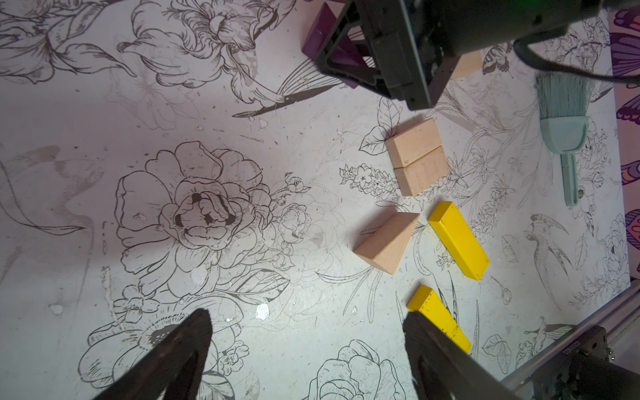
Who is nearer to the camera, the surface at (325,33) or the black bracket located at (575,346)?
surface at (325,33)
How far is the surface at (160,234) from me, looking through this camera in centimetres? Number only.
16
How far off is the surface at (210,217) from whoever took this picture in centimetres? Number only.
17
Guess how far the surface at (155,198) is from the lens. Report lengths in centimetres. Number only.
16
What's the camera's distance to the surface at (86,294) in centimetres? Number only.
14
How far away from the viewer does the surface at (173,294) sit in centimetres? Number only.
16
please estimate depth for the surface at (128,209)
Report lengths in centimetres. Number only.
15
